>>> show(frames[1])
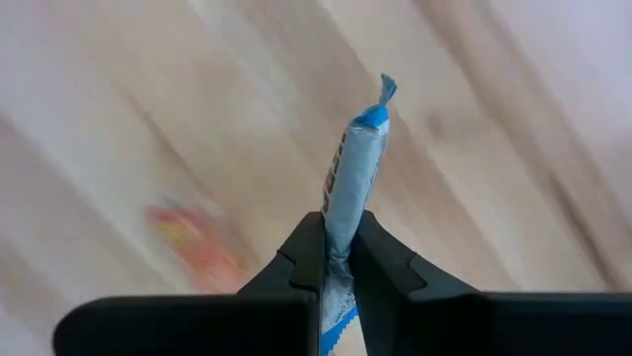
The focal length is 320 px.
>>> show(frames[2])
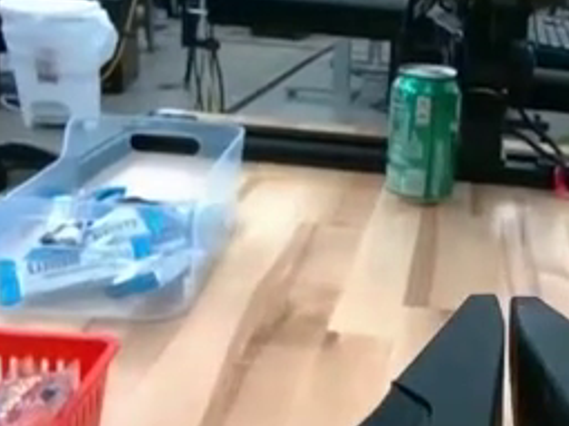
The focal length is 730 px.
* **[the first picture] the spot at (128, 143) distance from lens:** 14.1 cm
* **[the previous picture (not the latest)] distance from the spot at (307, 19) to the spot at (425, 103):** 6.1 cm
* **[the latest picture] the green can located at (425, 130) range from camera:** 63.1 cm
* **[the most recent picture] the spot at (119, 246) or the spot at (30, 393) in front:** the spot at (30, 393)
